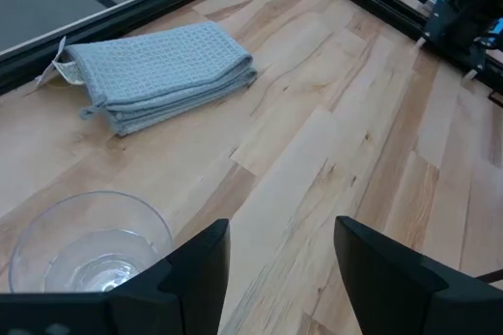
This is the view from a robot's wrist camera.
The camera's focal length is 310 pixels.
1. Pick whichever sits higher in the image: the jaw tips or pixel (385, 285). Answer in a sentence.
In the image, the jaw tips appear higher than pixel (385, 285).
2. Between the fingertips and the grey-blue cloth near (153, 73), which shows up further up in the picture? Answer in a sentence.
The grey-blue cloth near (153, 73) is further up in the picture.
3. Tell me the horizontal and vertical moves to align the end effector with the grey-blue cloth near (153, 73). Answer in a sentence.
Jog 4.3 inches to the left and 1.8 inches up.
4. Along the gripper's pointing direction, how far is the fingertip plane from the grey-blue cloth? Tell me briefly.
9.1 inches forward.
